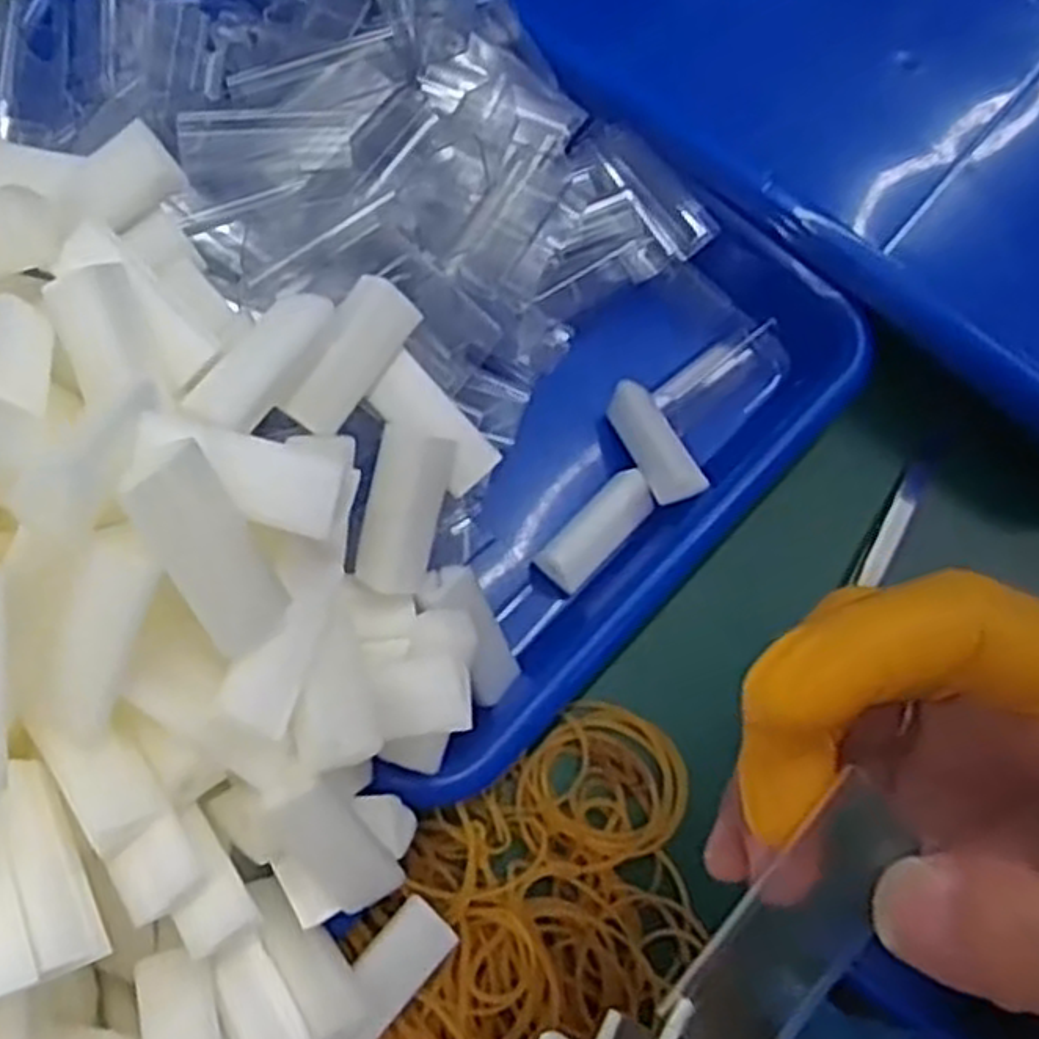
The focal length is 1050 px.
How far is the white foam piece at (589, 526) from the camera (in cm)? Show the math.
Opposite edges: (646, 481), (549, 581)
Real span ≈ 4.7 cm
Span in pixels = sqrt((646 - 549)^2 + (581 - 481)^2) = 139 px
Distance from the camera = focal length * real span / span in pixels = 1050 * 4.7 / 139 = 35.5 cm
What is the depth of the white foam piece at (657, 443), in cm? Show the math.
Opposite edges: (619, 382), (688, 499)
Real span ≈ 4.7 cm
Span in pixels = sqrt((688 - 619)^2 + (499 - 382)^2) = 136 px
Distance from the camera = focal length * real span / span in pixels = 1050 * 4.7 / 136 = 36.3 cm
